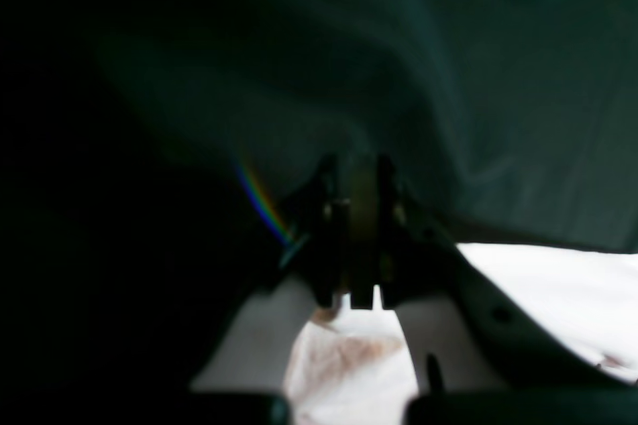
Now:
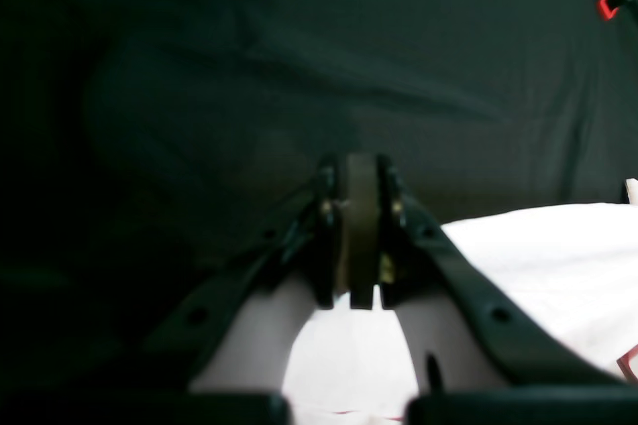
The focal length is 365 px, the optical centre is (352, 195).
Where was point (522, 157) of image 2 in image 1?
out of view
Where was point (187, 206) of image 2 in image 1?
out of view
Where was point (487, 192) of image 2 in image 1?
[629, 112]
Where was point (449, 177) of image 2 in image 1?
[605, 78]
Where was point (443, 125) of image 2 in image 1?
[617, 17]
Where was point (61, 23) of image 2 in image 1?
out of view
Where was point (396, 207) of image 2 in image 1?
on the gripper
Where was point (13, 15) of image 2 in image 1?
out of view
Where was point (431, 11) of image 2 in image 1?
out of view
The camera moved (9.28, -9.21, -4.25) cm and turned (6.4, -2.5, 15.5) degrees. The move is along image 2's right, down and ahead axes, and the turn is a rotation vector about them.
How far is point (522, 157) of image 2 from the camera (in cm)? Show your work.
Same point in image 1: out of view, so can't triangulate
Depth by eye ≈ 36.3 cm
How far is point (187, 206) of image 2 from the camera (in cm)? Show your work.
Same point in image 1: out of view, so can't triangulate
Depth by eye ≈ 23.0 cm
